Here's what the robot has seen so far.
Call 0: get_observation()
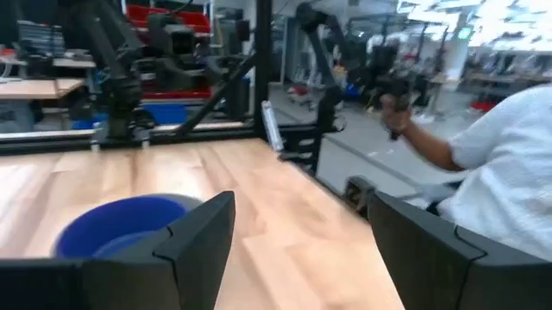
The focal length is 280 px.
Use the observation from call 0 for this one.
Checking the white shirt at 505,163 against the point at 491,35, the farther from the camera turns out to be the point at 491,35.
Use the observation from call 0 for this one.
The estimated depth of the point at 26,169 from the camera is 52.7 cm.
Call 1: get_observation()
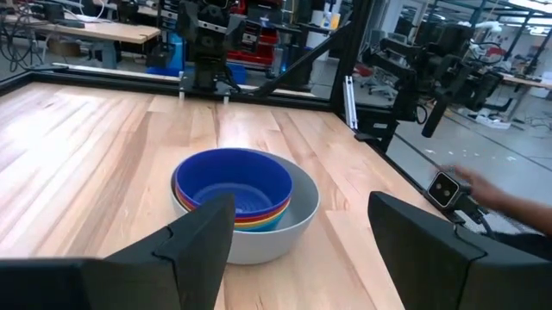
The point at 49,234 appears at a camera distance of 26.3 cm.
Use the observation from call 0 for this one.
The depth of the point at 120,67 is 61.3 cm.
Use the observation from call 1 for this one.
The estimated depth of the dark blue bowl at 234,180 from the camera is 34.1 cm.
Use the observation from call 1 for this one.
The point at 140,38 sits 179.1 cm from the camera.
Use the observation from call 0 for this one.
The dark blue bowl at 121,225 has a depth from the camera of 31.9 cm.
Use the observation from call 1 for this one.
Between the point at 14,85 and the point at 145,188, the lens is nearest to the point at 145,188.
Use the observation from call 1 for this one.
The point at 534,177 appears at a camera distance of 284.5 cm.
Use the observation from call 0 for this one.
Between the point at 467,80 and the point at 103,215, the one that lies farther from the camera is the point at 467,80.
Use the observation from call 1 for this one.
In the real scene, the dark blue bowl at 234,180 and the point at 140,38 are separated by 185.4 cm, point to point.
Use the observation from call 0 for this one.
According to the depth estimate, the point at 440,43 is 424.6 cm from the camera.
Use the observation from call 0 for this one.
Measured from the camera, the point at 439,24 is 418.3 cm away.
